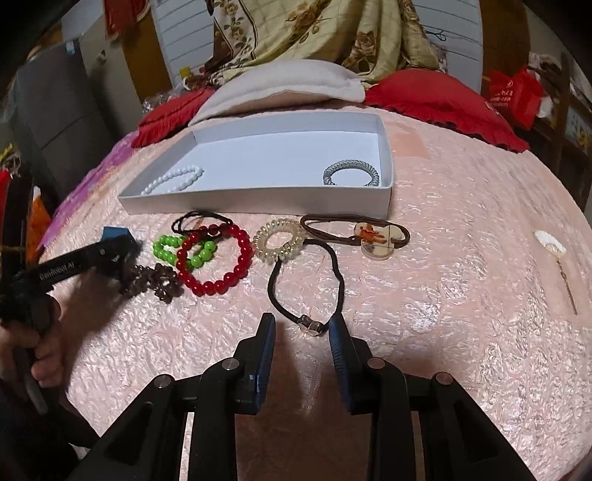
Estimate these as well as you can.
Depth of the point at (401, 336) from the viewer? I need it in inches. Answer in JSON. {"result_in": 4.6}
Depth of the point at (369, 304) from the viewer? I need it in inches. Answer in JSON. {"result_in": 5.3}
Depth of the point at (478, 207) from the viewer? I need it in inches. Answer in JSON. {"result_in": 6.8}
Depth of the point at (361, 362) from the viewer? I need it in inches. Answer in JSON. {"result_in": 3.1}
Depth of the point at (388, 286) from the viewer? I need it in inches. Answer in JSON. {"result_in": 5.5}
